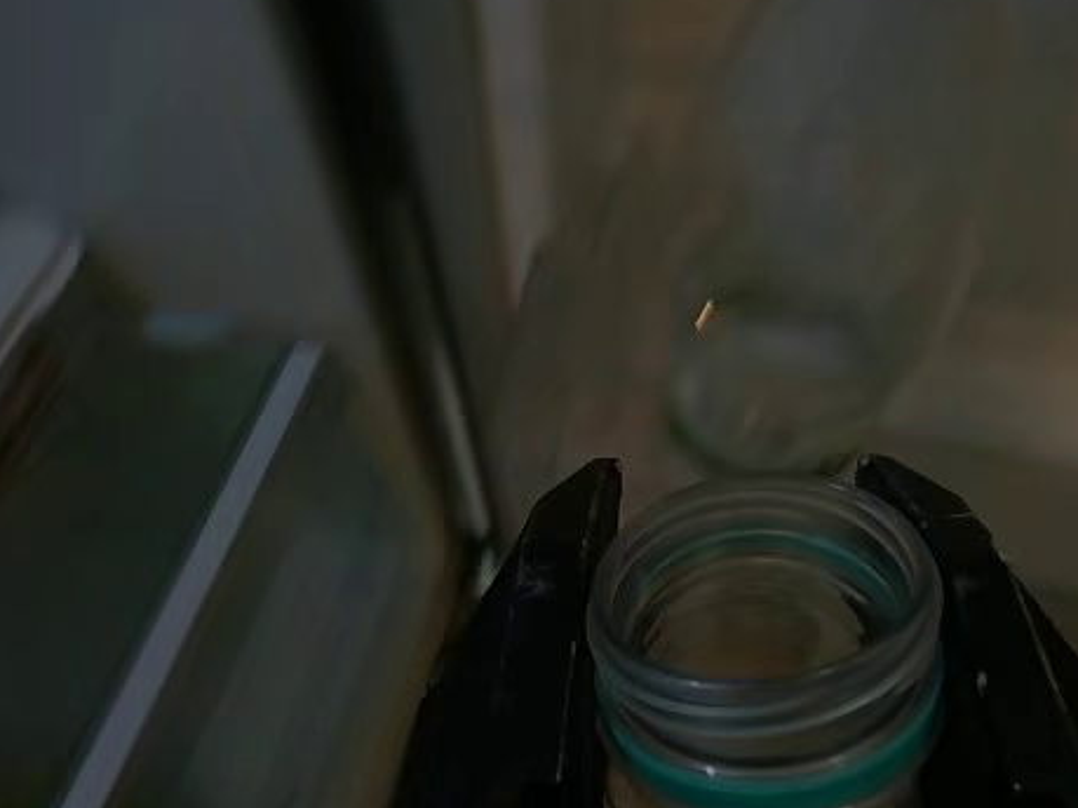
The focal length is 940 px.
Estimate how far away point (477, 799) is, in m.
0.064
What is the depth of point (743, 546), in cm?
8.5
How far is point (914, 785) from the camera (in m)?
0.078
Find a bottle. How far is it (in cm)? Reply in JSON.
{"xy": [802, 752], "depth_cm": 6.9}
